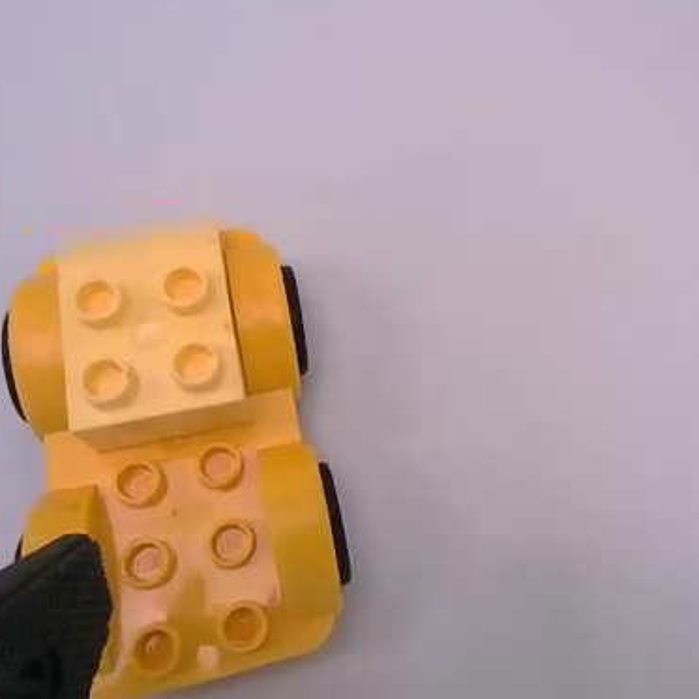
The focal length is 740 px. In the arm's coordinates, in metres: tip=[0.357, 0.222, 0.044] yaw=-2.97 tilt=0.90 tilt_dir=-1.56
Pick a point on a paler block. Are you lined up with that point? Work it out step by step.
Paler block: pixel (152, 338)
Spot straight below the gripper: (389, 600)
Offset right in the picture ~ -0.051 m
Offset up in the picture ~ 0.044 m
Picture right, in the arm's axes = (cos(yaw), sin(yaw)) = (cos(-2.97), sin(-2.97)) = (-0.985, -0.171)
Picture up, in the arm's axes = (-sin(yaw), cos(yaw)) = (0.171, -0.985)
Move = offset right * picture right + offset up * picture up = -0.051 * (-0.985, -0.171) + 0.044 * (0.171, -0.985) = (0.058, -0.035) m
Target = tip + move = (0.357, 0.222) + (0.058, -0.035) = (0.415, 0.187) m
Length of the move = sqrt(0.058**2 + (-0.035)**2) = 0.068 m
Lined up (within 0.02 m)? 0.068 >= 0.02, so no
